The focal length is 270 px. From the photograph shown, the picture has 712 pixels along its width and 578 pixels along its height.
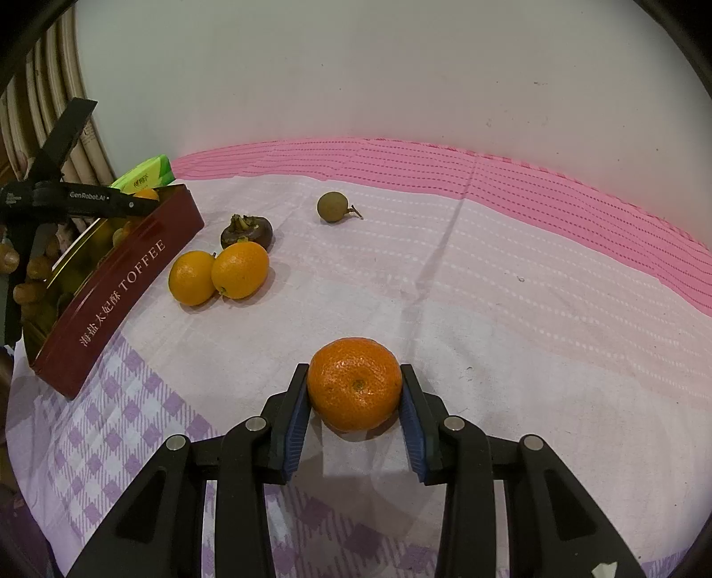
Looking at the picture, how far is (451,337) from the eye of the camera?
0.444 ft

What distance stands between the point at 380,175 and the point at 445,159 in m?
0.092

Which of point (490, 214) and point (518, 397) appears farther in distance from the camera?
point (490, 214)

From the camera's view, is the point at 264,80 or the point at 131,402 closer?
the point at 131,402

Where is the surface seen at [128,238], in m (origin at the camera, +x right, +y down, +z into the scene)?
(-0.192, -0.053, 0.171)

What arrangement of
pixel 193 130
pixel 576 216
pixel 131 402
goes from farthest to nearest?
pixel 193 130 > pixel 576 216 > pixel 131 402

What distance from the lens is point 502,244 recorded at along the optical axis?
0.182 m

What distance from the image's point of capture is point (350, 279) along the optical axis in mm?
176

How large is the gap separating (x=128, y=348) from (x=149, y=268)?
86 mm

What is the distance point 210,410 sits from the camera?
0.124m

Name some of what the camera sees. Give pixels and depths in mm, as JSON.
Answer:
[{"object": "dark mangosteen", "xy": [247, 231], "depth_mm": 192}, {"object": "small brown longan", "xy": [332, 207], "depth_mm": 212}, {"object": "bumpy tangerine", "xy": [355, 383], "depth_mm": 97}]

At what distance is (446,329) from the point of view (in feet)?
0.457

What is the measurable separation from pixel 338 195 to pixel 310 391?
16.6 centimetres

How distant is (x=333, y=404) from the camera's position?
9.5cm

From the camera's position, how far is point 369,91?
0.307 meters

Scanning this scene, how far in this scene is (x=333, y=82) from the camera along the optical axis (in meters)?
0.313

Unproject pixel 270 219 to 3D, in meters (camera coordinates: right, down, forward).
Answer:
(-0.077, -0.075, 0.237)

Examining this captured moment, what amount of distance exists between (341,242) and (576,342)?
17.8 centimetres
